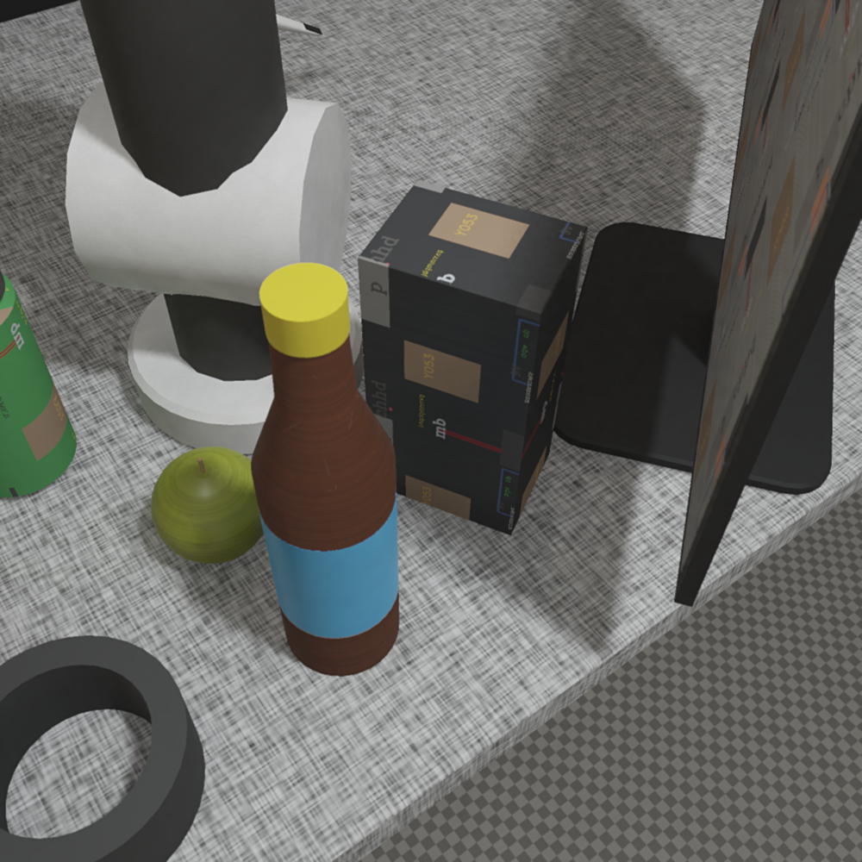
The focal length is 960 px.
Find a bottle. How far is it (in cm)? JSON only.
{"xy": [325, 481], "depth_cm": 37.1}
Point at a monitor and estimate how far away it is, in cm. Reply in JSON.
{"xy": [758, 300], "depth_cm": 36.3}
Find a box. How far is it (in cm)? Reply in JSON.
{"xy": [468, 346], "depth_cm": 44.5}
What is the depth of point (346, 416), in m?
0.363
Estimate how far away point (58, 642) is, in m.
0.443
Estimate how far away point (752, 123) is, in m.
0.560
